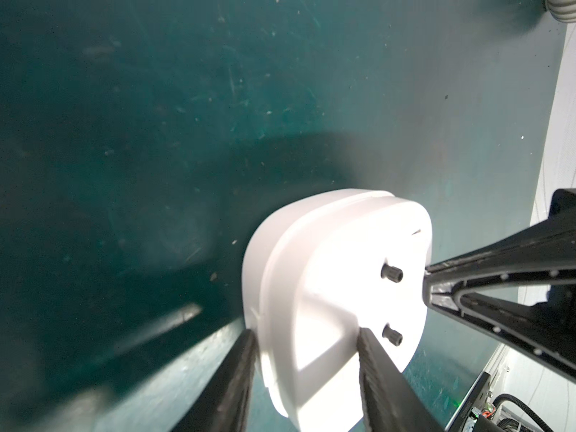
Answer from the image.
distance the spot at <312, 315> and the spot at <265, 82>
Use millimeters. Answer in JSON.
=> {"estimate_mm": 80}
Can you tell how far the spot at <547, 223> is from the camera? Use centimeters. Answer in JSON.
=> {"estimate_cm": 10.5}
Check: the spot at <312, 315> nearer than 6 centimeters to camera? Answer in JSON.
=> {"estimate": false}
